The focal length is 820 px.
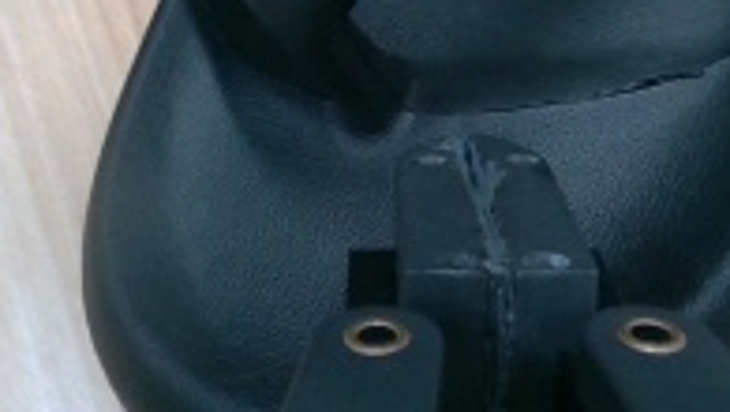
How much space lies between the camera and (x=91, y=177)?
14.3 cm

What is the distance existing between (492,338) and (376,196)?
0.038m

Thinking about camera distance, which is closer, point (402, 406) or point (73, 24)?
point (402, 406)

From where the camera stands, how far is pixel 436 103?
0.400 feet

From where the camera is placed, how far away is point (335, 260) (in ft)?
0.358

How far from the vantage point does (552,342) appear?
7.8 cm

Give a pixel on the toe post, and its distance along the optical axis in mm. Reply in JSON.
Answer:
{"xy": [365, 91], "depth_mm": 118}

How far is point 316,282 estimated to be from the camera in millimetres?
108

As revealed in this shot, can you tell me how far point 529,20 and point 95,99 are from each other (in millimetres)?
82

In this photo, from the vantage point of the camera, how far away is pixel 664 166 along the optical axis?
10.1 centimetres

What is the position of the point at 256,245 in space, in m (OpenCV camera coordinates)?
(-0.015, 0.005, 0.114)

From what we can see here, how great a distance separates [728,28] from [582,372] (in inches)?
2.65

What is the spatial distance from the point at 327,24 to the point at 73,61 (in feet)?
0.264

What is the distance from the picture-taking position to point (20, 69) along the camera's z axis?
16.3 cm

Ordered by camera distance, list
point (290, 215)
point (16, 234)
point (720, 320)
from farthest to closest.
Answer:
point (16, 234), point (290, 215), point (720, 320)

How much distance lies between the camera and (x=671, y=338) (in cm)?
7.2

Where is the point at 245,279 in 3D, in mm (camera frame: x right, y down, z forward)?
(-16, 10, 111)

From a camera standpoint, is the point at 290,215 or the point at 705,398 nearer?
the point at 705,398
